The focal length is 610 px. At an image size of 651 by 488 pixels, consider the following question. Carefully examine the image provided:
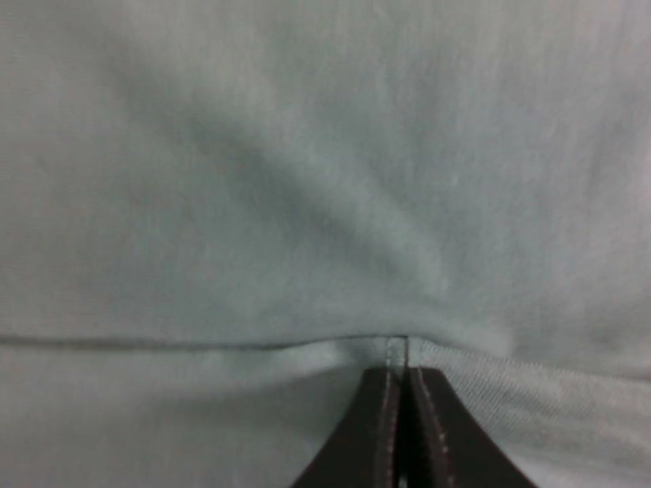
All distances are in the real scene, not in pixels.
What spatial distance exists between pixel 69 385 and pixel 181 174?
4.9 centimetres

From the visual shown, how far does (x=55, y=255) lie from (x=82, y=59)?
39 mm

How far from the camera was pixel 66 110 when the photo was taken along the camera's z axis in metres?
0.13

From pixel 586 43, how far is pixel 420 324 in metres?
0.07

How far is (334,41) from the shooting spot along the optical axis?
12.3cm

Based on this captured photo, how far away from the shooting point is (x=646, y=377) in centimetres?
11.9

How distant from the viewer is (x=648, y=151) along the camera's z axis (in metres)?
0.12

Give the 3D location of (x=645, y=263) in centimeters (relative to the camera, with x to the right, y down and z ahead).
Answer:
(6.4, 0.4, 11.8)

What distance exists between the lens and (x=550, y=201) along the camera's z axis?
120 millimetres

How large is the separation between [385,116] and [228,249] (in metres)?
0.04

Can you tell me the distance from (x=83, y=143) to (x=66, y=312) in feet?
0.11

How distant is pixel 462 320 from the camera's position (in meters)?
0.12

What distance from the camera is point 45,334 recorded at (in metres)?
0.13

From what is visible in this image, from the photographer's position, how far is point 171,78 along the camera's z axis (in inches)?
4.93

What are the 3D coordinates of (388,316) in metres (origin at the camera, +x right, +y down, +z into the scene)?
(0.013, 0.015, 0.124)

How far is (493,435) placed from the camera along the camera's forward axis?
0.12 m

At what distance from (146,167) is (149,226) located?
12mm

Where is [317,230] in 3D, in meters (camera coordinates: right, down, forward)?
(-0.002, -0.003, 0.124)
